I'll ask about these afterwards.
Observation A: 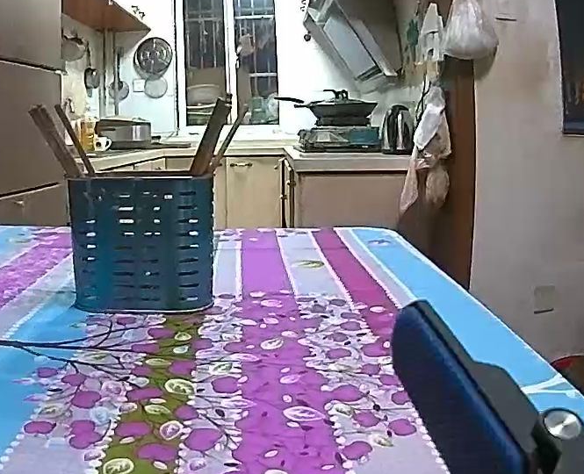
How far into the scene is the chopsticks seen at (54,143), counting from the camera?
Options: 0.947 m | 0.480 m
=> 0.480 m
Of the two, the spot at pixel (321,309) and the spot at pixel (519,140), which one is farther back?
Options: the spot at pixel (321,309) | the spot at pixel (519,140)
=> the spot at pixel (519,140)
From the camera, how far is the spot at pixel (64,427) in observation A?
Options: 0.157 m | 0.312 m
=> 0.312 m
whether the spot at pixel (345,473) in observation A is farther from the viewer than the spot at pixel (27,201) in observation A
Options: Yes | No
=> No
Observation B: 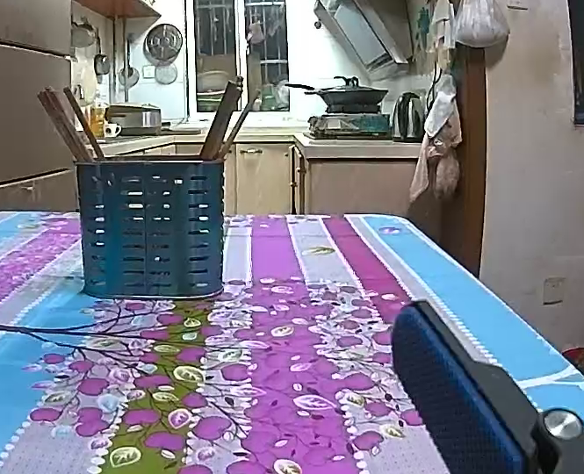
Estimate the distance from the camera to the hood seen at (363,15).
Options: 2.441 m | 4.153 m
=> 2.441 m
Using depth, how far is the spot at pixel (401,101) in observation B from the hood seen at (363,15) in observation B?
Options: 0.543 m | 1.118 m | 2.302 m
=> 0.543 m
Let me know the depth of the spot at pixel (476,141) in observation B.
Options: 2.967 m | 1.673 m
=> 1.673 m
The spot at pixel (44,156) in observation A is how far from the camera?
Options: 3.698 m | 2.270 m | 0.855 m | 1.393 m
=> 1.393 m
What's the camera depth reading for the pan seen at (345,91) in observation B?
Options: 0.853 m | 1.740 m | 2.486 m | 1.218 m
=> 2.486 m
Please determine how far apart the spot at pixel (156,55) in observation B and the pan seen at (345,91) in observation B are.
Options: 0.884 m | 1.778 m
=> 1.778 m
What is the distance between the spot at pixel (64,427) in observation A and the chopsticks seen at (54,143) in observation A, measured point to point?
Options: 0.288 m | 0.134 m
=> 0.288 m
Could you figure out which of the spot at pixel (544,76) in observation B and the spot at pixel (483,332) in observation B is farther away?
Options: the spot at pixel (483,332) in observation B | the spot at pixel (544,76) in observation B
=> the spot at pixel (544,76) in observation B
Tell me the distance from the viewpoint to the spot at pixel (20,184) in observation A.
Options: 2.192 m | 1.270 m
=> 1.270 m
